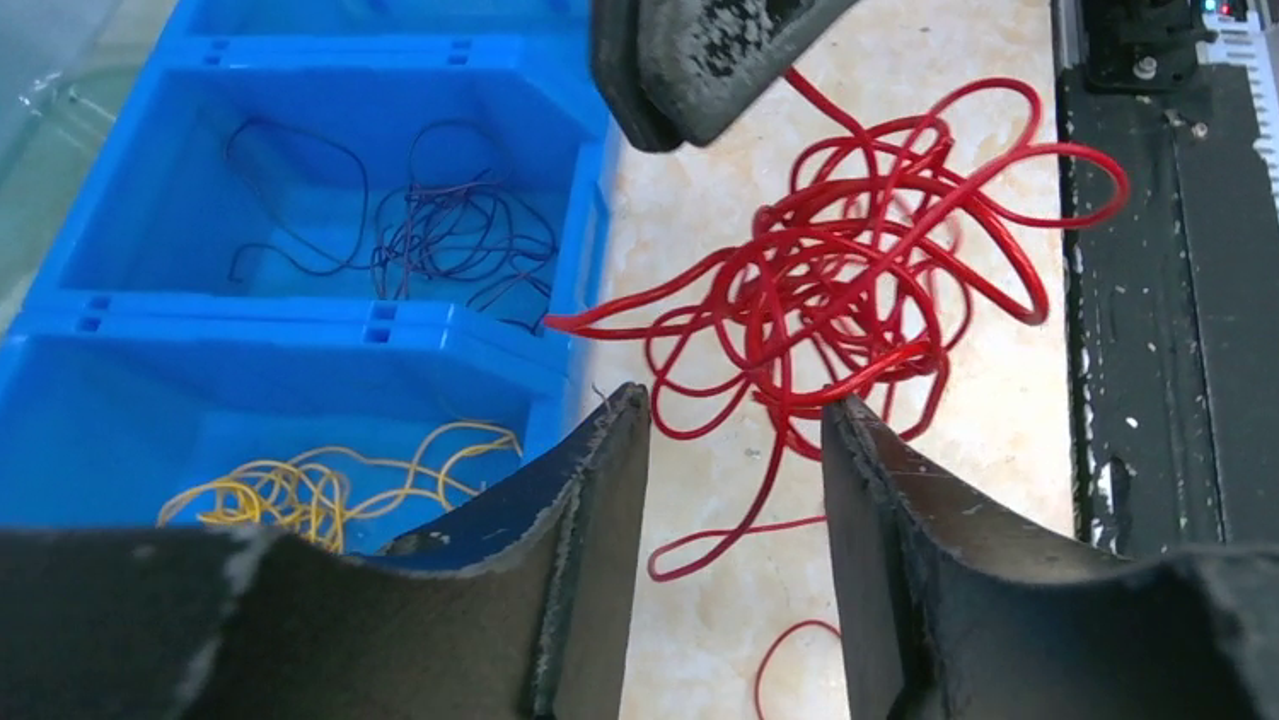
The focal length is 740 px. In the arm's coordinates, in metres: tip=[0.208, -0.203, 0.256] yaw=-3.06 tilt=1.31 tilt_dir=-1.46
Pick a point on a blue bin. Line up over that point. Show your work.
Blue bin: at (145, 403)
Where the gripper would land: (800, 557)
Error right in the image ≈ -0.330 m
Error up in the image ≈ 0.071 m
Image right, in the arm's axes = (cos(yaw), sin(yaw)) = (cos(-3.06), sin(-3.06)) = (-0.997, -0.082)
Image up, in the arm's axes = (-sin(yaw), cos(yaw)) = (0.082, -0.997)
Move = error right × image right + error up × image up = -0.330 × (-0.997, -0.082) + 0.071 × (0.082, -0.997) = (0.335, -0.044) m
Target = tip + move = (0.208, -0.203) + (0.335, -0.044) = (0.543, -0.247) m
Distance to move = √(0.335² + (-0.044)²) = 0.338 m
Lined up to begin with (within 0.02 m)? 0.338 ≥ 0.02, so no
